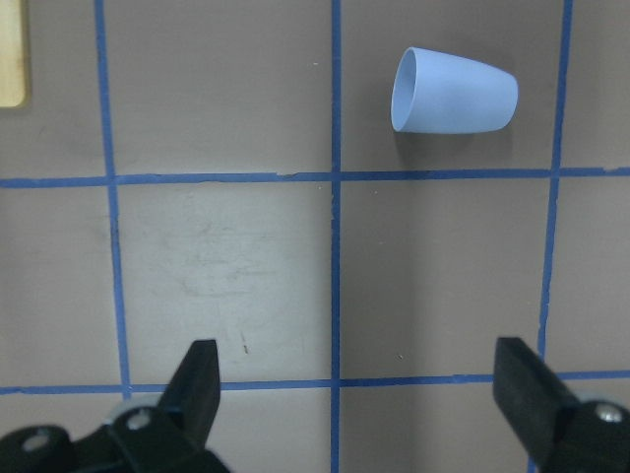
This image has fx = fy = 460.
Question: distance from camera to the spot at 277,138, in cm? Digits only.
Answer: 48.5

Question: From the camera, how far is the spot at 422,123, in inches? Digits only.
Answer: 17.1

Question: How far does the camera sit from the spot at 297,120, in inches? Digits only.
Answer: 19.1

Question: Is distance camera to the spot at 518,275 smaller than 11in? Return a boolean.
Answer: False

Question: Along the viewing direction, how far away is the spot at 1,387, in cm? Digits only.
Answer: 50.3

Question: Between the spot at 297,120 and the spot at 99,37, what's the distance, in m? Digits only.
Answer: 0.219

